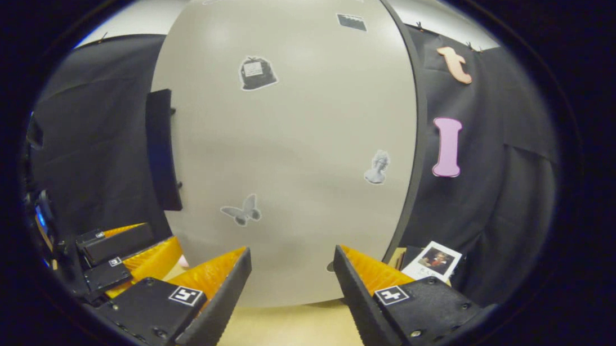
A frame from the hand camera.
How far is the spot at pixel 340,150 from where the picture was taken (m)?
Approx. 0.200 meters.
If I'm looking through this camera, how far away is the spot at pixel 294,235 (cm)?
Approx. 21.9 centimeters.
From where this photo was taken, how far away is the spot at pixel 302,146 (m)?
Approx. 0.192 meters.
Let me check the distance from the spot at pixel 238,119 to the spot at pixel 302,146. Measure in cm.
Approx. 7.6 centimeters.
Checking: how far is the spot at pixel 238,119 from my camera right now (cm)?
Approx. 17.3 centimeters.
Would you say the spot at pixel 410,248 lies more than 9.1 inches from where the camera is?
Yep.
